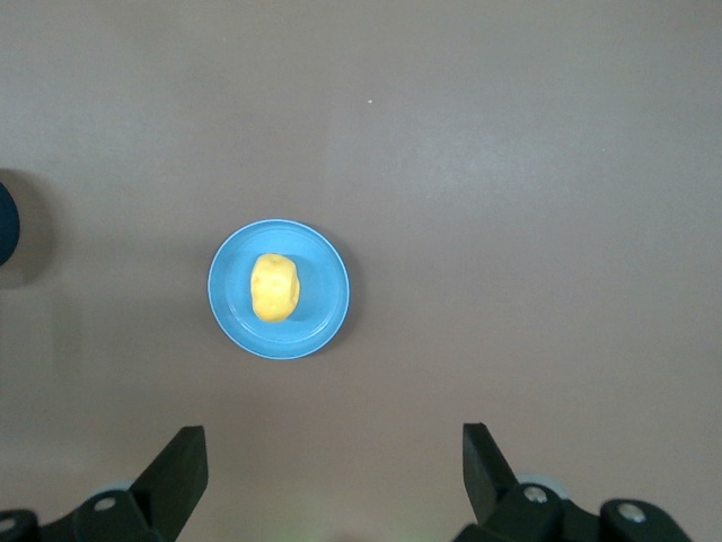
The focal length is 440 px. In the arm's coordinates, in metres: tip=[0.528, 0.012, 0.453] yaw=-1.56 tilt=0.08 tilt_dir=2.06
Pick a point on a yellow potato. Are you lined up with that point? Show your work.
Yellow potato: at (274, 277)
Going straight down, the gripper lands at: (377, 265)
Gap right in the image ≈ -0.129 m
Gap up in the image ≈ -0.007 m
Image right, in the arm's axes = (cos(yaw), sin(yaw)) = (cos(-1.56), sin(-1.56)) = (0.011, -1.000)
Image up, in the arm's axes = (-sin(yaw), cos(yaw)) = (1.000, 0.011)
Move = gap right × image right + gap up × image up = -0.129 × (0.011, -1.000) + (-0.007) × (1.000, 0.011) = (-0.008, 0.129) m
Target = tip + move = (0.528, 0.012) + (-0.008, 0.129) = (0.520, 0.141) m
Distance to move = √((-0.008)² + 0.129²) = 0.129 m
Lined up (within 0.02 m)? 0.129 ≥ 0.02, so no
